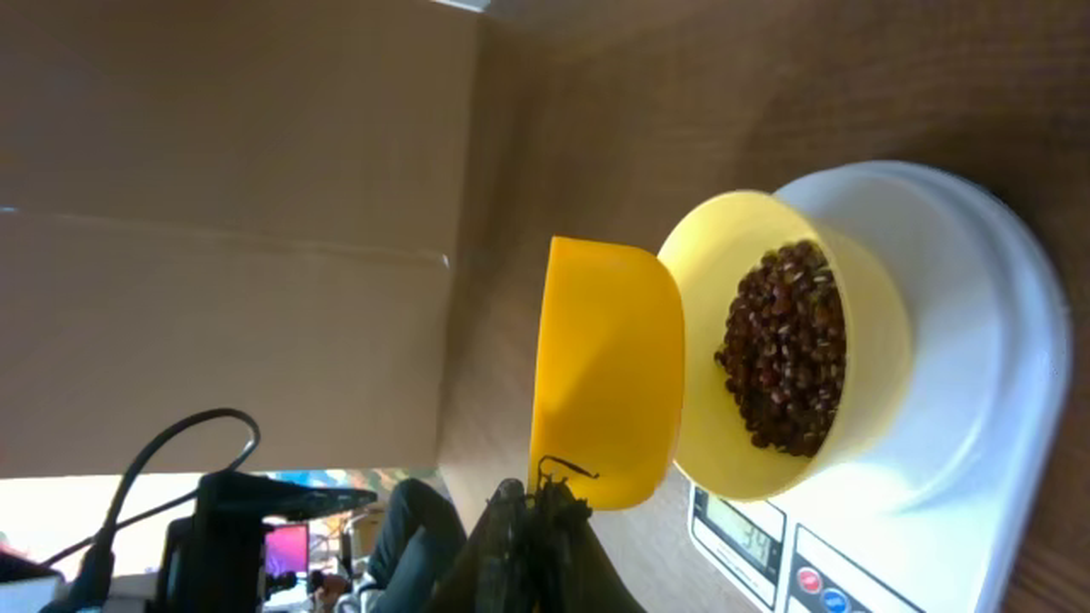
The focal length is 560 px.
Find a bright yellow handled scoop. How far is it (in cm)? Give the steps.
Pixel: (610, 338)
Opposite edges: (598, 507), (622, 246)
Size in the image = √((622 − 598)² + (507 − 246)²) = 262 px
Physical size ≈ 6.0 cm
Depth = focal length × physical size / size in the image = 560 × 6.0 / 262 = 12.8 cm
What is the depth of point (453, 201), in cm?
96.3
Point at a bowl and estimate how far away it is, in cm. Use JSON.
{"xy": [743, 223], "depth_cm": 23.4}
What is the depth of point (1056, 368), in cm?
17.4
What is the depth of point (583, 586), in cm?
6.0
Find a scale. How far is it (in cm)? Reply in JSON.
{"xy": [888, 538], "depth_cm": 21.4}
